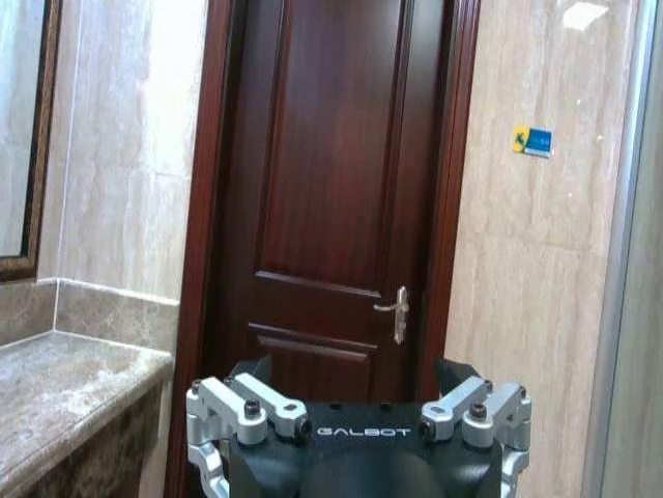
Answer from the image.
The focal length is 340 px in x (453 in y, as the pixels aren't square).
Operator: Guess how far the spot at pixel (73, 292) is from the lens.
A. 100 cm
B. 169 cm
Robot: A. 100 cm
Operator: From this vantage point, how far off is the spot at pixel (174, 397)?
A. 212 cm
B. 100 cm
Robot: B. 100 cm
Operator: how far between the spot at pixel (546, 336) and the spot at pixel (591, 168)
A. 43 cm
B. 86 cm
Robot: A. 43 cm
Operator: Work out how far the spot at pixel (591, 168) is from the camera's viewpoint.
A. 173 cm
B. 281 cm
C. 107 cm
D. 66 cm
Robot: C. 107 cm
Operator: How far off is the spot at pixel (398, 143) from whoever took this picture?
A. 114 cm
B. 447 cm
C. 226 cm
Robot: A. 114 cm
